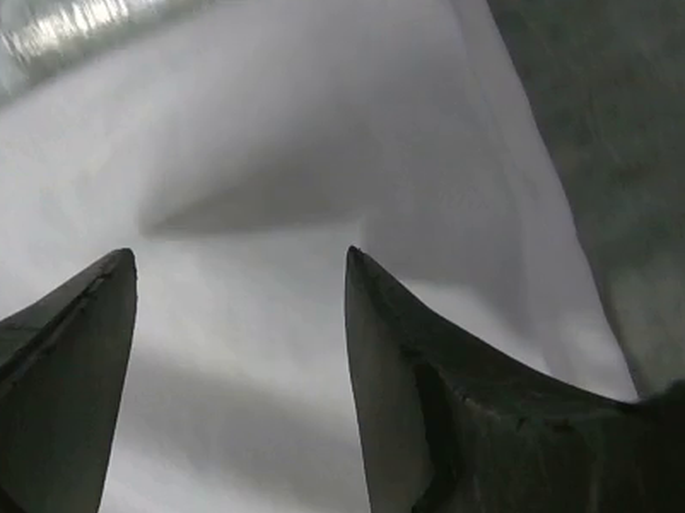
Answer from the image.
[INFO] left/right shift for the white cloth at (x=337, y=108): right 2.1 cm
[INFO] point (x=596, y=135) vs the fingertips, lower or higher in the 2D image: higher
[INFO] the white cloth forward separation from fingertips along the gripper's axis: 2.4 cm
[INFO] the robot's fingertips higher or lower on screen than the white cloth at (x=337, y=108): lower
